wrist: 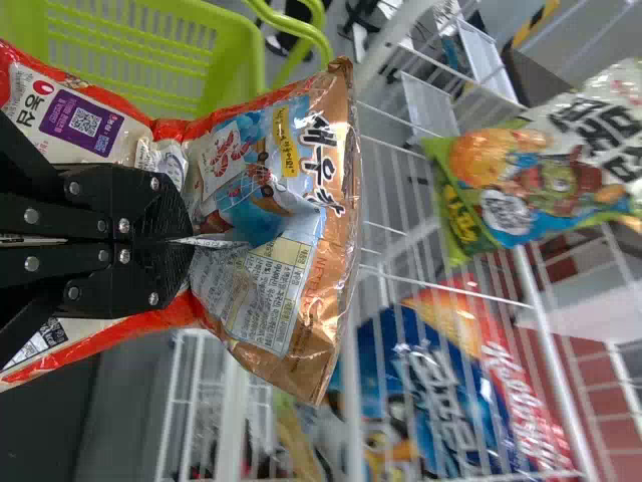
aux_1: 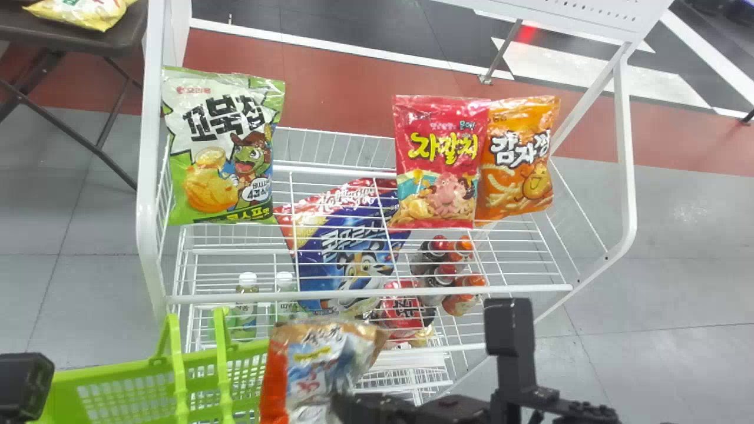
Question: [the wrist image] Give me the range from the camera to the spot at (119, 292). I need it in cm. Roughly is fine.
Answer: roughly 13 centimeters

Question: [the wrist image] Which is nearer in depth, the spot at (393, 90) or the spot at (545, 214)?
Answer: the spot at (545, 214)

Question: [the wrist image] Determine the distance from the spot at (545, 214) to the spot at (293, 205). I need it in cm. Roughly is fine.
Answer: roughly 30 centimeters

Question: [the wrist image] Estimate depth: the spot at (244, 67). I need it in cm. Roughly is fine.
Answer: roughly 42 centimeters

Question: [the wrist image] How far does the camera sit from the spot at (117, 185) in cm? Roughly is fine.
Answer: roughly 13 centimeters

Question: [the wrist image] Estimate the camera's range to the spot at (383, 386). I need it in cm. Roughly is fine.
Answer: roughly 40 centimeters

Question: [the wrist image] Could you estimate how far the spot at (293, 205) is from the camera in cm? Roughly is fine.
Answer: roughly 16 centimeters

